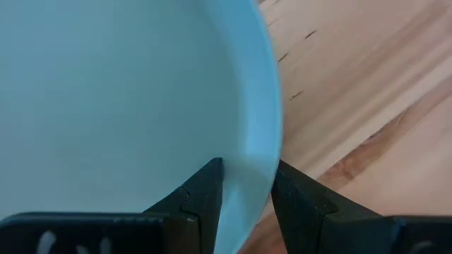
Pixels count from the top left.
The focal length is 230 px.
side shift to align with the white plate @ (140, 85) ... 0.047m left
